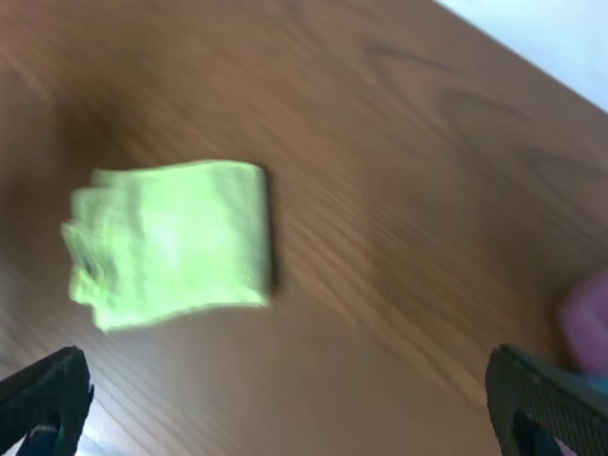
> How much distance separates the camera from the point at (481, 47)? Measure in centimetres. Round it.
46 centimetres
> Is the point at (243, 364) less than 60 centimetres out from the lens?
yes
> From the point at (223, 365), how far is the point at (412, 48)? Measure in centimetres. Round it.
37 centimetres
